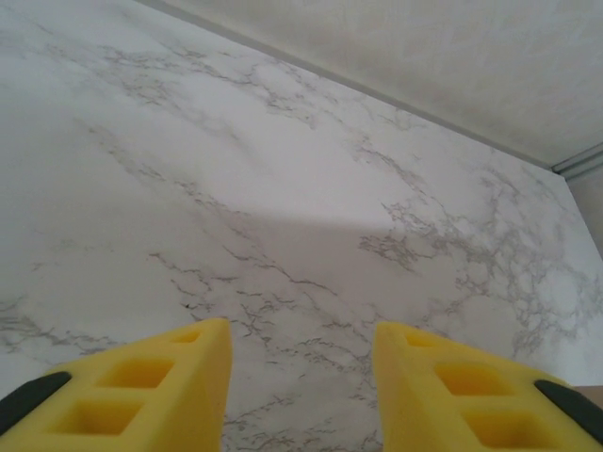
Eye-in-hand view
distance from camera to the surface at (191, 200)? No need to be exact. about 218 millimetres
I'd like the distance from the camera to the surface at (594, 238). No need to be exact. about 654 millimetres
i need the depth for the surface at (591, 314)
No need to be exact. about 489 millimetres
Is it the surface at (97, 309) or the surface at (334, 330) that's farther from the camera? the surface at (334, 330)
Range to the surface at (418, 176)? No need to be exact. about 374 millimetres
